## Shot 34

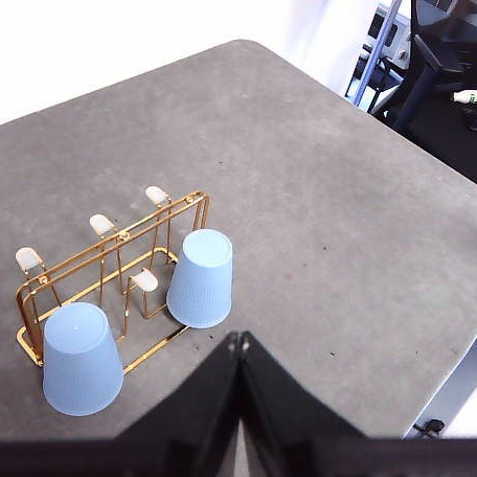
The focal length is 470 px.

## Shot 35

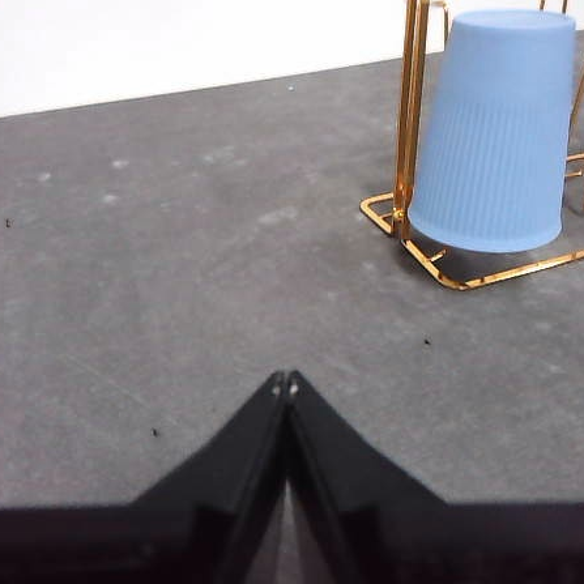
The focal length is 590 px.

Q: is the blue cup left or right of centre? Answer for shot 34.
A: left
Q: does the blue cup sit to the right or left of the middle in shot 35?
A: right
